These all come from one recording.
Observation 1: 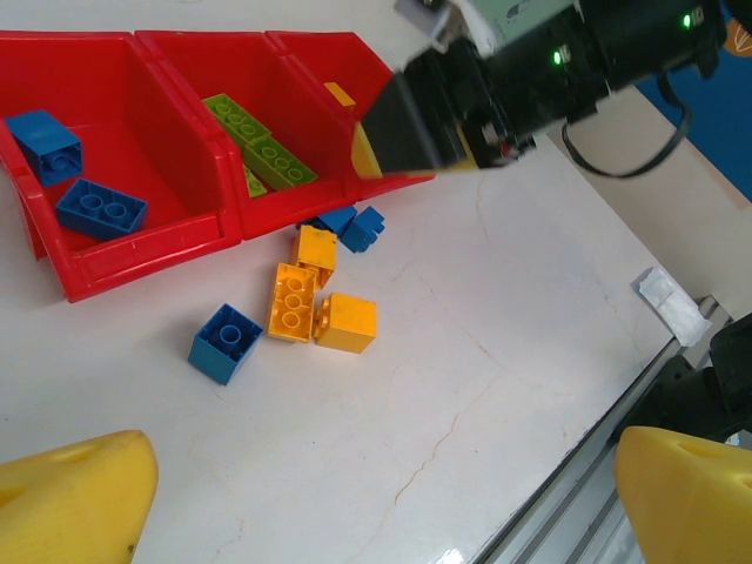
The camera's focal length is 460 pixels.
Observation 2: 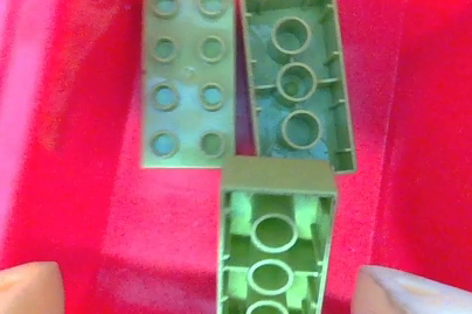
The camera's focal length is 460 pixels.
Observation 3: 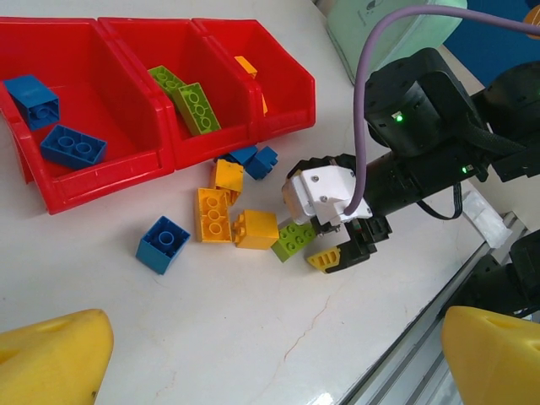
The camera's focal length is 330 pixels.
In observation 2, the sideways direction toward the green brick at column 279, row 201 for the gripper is right.
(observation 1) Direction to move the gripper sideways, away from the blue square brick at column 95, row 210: right.
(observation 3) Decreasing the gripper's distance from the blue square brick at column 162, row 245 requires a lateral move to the left.
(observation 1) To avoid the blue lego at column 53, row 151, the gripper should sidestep right.
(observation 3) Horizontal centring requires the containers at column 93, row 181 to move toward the right.
